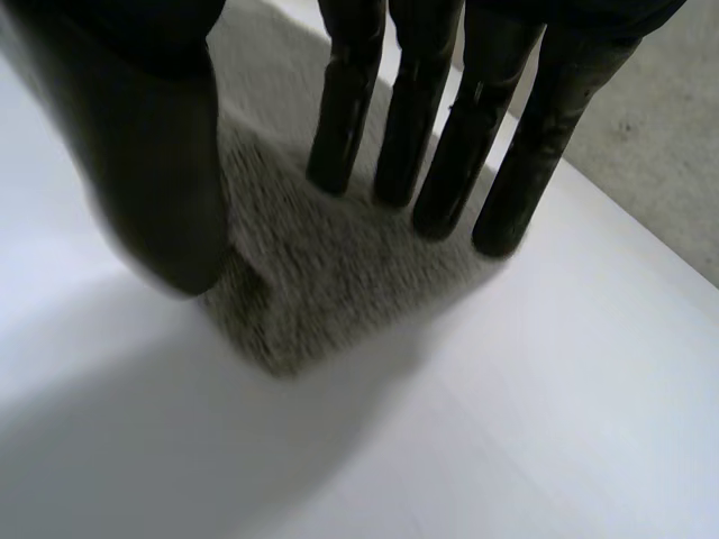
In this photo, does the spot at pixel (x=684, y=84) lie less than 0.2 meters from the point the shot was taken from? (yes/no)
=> No
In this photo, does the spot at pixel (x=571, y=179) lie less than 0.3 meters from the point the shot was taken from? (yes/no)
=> No
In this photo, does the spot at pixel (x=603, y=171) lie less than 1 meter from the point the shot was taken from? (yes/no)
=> Yes
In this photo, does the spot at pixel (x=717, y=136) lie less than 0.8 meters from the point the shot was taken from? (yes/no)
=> Yes
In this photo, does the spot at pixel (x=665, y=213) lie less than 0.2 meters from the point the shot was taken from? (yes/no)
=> No
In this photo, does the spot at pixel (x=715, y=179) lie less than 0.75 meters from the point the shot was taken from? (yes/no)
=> Yes
